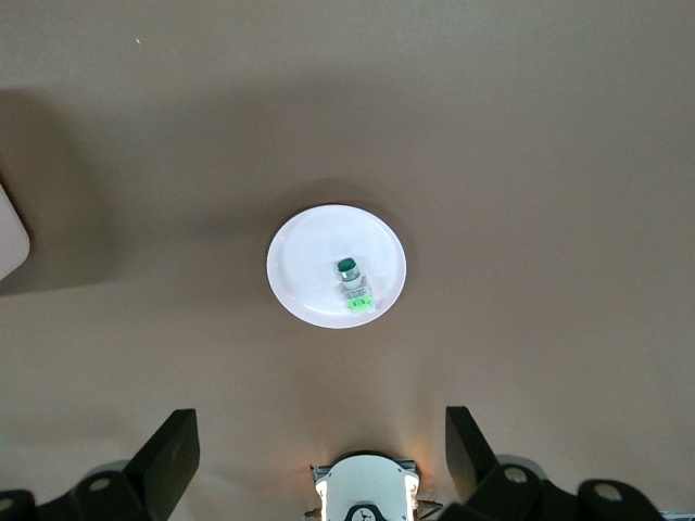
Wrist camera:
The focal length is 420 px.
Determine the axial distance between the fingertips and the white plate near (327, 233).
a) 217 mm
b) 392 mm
b) 392 mm
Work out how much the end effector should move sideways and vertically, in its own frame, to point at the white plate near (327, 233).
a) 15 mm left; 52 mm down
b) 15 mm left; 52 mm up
b) 15 mm left; 52 mm up
